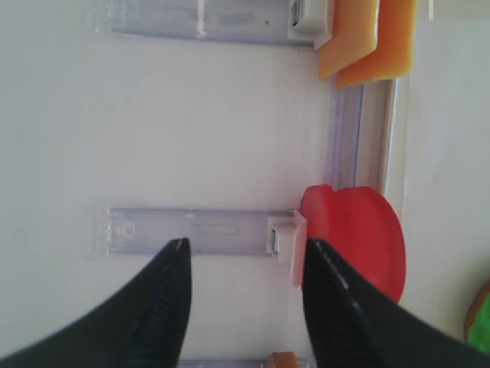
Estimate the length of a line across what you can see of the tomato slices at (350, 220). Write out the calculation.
Real size ~ 6.9 cm
Edge pixels: (307, 188), (404, 260)
Apparent size = sqrt((404 - 307)**2 + (260 - 188)**2) = 121 px
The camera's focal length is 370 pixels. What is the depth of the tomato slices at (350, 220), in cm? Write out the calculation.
Depth = focal length * real size / apparent size = 370 * 6.9 / 121 = 21.1 cm
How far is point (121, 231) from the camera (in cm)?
26.7
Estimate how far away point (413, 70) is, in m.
0.272
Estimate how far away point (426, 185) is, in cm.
28.1
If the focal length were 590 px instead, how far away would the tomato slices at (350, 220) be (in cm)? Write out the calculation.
Depth = focal length * real size / apparent size = 590 * 6.9 / 121 = 33.6 cm
